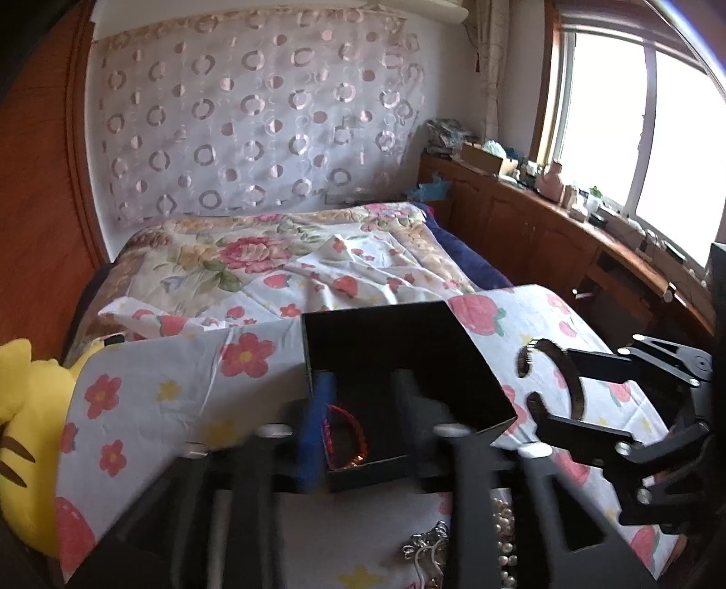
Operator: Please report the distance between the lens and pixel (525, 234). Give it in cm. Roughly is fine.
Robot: 129
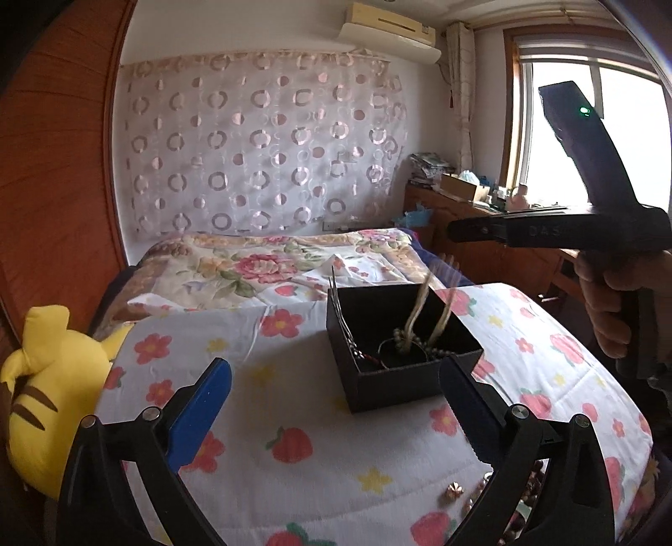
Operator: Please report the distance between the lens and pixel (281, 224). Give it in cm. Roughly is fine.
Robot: 203
